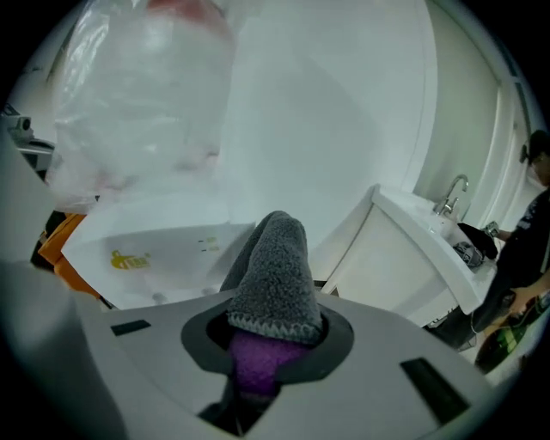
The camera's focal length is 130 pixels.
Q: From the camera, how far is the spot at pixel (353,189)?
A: The estimated depth of the spot at pixel (353,189) from the camera is 47.5 cm.
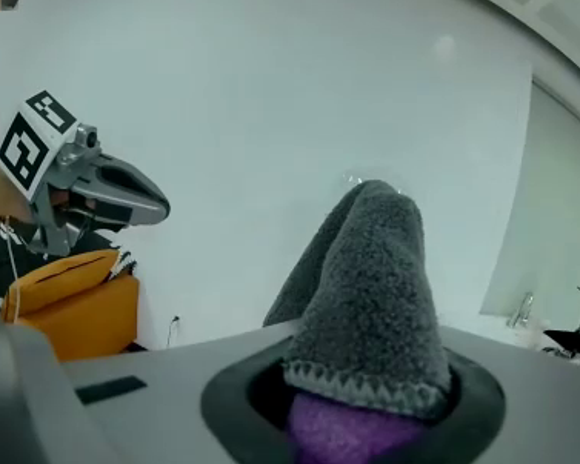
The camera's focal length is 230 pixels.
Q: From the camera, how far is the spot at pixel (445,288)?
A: The estimated depth of the spot at pixel (445,288) from the camera is 99.8 cm.
